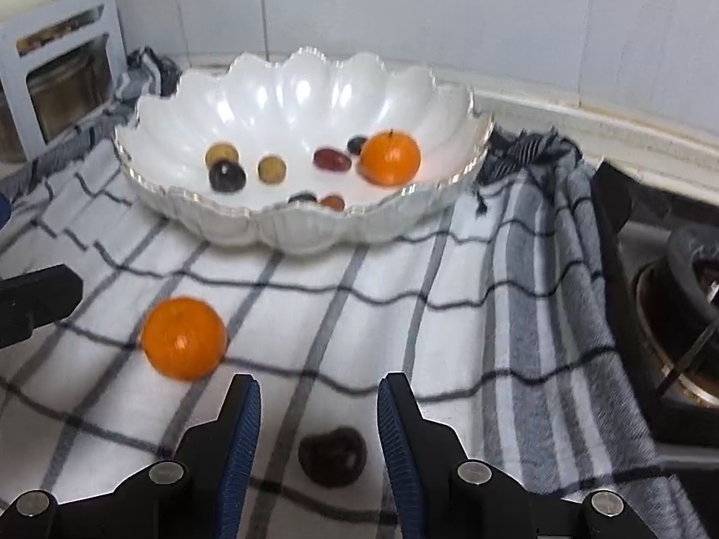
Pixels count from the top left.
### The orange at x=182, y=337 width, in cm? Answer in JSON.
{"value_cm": 4.3}

